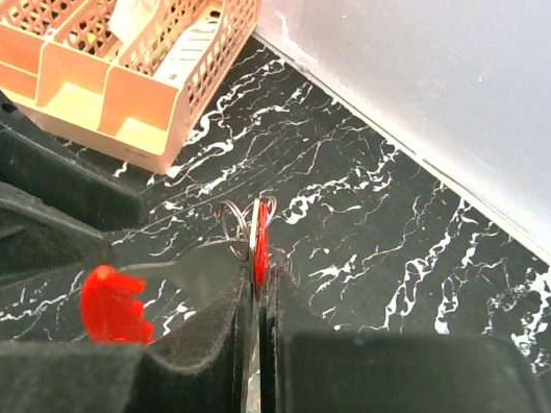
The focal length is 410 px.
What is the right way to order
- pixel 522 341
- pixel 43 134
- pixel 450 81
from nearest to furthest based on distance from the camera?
pixel 43 134 → pixel 522 341 → pixel 450 81

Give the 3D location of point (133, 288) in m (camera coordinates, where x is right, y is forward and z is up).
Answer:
(-0.058, 0.166, -0.033)

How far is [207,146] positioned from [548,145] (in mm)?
405

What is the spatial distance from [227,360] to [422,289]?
447 millimetres

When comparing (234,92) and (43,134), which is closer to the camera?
(43,134)

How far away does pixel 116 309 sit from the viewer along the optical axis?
0.168m

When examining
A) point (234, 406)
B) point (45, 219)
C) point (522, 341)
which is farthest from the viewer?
point (522, 341)

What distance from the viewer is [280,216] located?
49.6 cm

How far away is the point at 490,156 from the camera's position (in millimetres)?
521

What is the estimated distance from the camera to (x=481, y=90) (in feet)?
1.573

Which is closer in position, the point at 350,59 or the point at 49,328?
the point at 49,328

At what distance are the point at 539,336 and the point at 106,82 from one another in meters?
0.570

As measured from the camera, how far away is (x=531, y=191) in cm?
50.9

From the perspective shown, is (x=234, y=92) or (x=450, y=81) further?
(x=234, y=92)

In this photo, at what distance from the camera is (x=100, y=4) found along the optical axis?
21.10 inches

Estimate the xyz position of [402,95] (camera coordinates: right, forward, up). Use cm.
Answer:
(17.2, 55.8, 15.0)

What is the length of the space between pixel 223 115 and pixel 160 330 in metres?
0.294

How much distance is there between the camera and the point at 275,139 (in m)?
0.553

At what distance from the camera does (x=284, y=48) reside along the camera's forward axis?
2.102ft

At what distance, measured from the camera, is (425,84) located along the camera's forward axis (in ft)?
1.726

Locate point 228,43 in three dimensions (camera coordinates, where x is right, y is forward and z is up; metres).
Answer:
(-0.064, 0.573, 0.223)

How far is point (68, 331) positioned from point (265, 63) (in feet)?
1.461

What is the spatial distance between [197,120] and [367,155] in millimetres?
232
